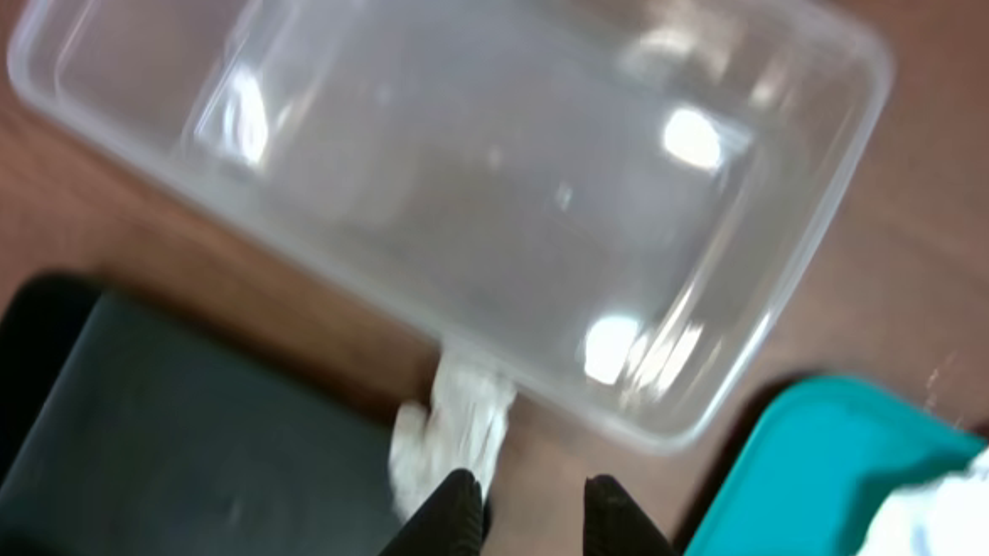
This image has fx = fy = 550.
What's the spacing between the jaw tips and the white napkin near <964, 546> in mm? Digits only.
306
